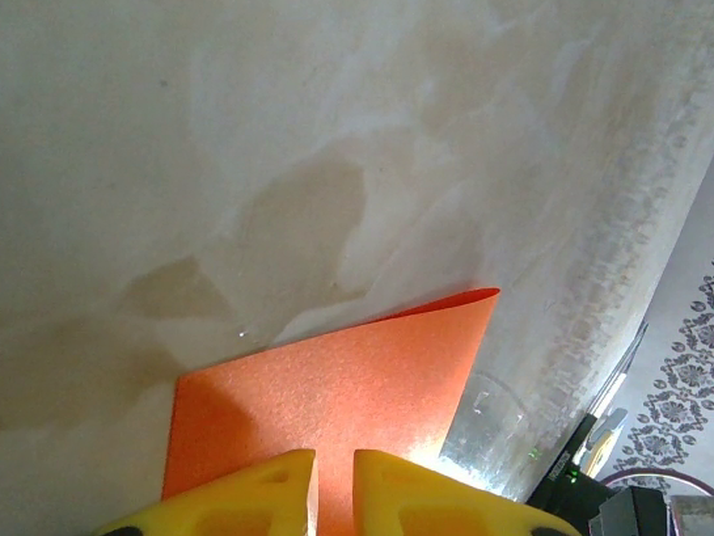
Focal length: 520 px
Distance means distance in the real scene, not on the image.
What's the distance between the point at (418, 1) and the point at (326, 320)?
About 4.9 cm.

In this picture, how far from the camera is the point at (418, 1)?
About 7.4 cm.

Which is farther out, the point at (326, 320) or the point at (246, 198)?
The point at (326, 320).

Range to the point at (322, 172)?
About 7.1 cm.

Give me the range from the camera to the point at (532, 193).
About 14.2 cm.

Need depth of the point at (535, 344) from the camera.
About 21.2 cm.

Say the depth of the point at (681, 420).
About 68.1 cm.

